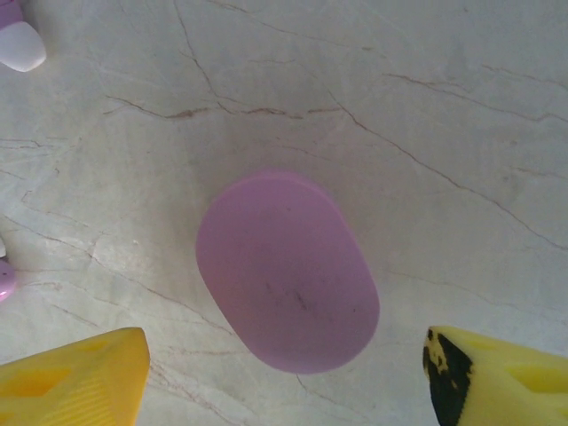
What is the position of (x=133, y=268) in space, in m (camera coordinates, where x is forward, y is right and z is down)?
(0.115, -0.049, 0.018)

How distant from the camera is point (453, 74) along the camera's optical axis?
10.0 cm

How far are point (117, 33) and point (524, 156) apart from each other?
0.126 m

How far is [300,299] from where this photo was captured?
0.303ft

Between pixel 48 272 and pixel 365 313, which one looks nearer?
pixel 365 313

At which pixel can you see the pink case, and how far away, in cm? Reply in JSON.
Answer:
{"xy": [287, 270], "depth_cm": 9.1}

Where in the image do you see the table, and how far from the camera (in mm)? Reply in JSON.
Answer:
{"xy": [445, 106], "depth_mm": 103}

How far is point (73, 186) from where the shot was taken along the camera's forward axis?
108 mm

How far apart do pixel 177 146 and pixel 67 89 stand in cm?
3.5

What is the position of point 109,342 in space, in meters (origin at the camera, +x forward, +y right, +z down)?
(0.079, -0.039, 0.029)

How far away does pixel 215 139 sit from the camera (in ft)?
0.343

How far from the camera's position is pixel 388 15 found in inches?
3.78

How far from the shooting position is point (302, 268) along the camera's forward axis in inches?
3.55

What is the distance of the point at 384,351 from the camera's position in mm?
125

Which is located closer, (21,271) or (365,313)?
(365,313)

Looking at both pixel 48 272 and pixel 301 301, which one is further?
pixel 48 272

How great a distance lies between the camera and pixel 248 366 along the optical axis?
0.126 meters

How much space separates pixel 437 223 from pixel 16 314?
146mm

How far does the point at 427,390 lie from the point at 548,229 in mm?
71
